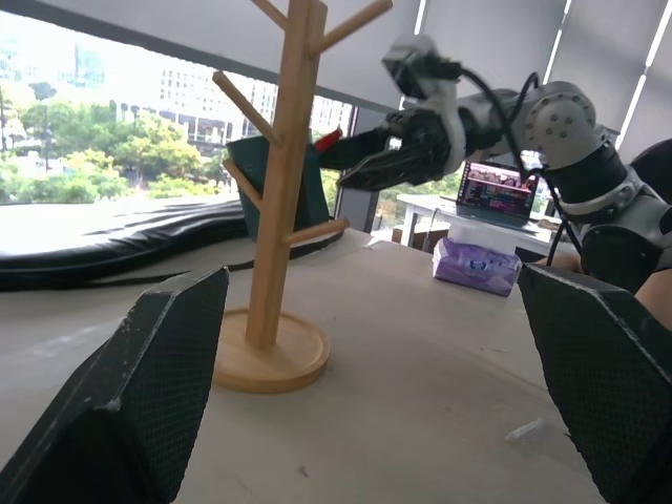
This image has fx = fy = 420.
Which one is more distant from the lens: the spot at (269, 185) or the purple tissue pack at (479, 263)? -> the purple tissue pack at (479, 263)
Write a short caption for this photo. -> Robot arm beside a wooden rack
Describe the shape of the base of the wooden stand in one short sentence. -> The base is a flat, round disc.
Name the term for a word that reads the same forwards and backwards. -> A palindrome
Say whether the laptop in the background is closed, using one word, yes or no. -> No
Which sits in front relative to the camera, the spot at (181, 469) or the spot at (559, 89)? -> the spot at (181, 469)
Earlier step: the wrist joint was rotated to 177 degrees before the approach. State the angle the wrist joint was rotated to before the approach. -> 177 degrees
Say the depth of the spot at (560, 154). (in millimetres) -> 382 mm
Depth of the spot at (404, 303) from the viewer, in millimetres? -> 541 mm
